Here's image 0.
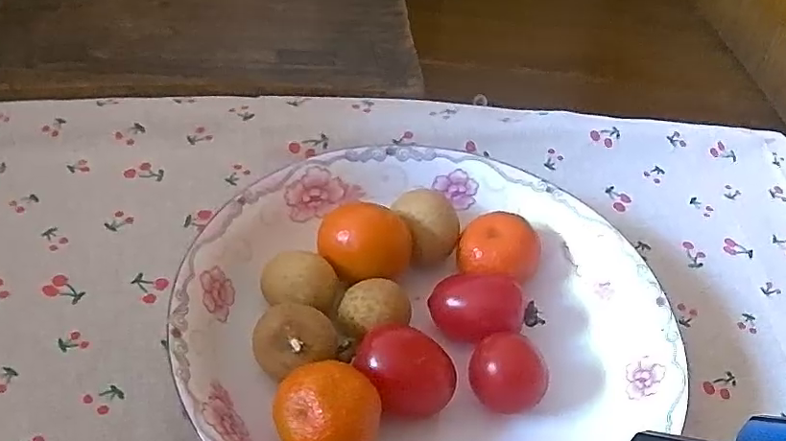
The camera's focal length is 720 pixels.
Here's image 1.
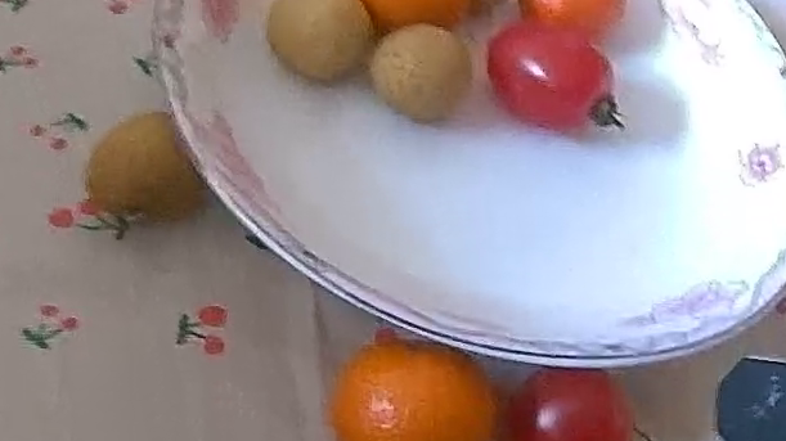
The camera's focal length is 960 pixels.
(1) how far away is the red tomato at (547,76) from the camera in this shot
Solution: The photo places the red tomato at (547,76) at a depth of 9.8 inches.
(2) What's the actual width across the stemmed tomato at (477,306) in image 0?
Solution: From the image, the width of the stemmed tomato at (477,306) in image 0 is estimated at 1.3 inches.
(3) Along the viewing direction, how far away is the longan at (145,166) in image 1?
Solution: The camera's distance to the longan at (145,166) in image 1 comes out to 8.5 inches.
